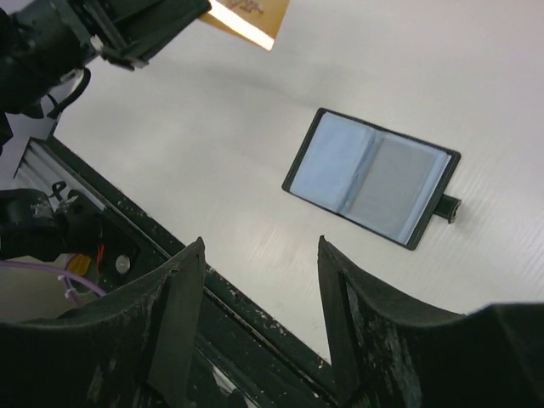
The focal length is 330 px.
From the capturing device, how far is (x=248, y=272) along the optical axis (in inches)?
15.93

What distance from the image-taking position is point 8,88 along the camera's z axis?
27.9cm

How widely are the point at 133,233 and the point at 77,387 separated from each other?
47.7 centimetres

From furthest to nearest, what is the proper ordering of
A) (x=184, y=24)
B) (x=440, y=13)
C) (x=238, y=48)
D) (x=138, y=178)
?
(x=138, y=178) > (x=238, y=48) > (x=440, y=13) > (x=184, y=24)

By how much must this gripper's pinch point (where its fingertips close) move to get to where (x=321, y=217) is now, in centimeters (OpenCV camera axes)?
(5.8, -0.7, 22.1)

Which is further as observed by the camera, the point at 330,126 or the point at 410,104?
the point at 330,126

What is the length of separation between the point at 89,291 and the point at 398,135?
509 millimetres

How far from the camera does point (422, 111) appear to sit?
0.333 meters

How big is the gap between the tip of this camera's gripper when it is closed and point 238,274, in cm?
27.3

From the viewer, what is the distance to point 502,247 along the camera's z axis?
291 millimetres

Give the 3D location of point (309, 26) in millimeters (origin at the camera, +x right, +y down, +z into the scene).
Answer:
(43, -217, 402)

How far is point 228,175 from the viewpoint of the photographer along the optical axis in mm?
433

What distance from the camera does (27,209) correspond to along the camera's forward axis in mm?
418

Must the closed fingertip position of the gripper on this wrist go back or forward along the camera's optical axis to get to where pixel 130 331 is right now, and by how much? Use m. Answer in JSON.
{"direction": "back", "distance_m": 0.077}

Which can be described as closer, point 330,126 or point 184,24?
point 184,24

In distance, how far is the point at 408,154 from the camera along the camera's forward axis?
332mm

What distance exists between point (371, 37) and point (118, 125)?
407mm

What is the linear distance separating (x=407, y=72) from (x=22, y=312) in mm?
741

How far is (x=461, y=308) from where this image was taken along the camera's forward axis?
0.300 m

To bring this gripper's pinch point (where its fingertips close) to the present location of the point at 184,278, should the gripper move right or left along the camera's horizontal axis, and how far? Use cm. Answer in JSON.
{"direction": "left", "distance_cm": 2.4}

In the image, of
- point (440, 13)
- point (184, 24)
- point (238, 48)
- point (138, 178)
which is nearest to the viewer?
point (184, 24)

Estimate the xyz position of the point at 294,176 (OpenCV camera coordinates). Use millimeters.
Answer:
(23, -34, 387)

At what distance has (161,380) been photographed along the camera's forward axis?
9.0 cm

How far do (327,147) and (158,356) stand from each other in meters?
0.311

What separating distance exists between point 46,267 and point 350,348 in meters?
0.658

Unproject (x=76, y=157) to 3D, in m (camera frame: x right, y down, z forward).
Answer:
(-0.353, -0.086, 0.588)

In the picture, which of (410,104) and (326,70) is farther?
(326,70)
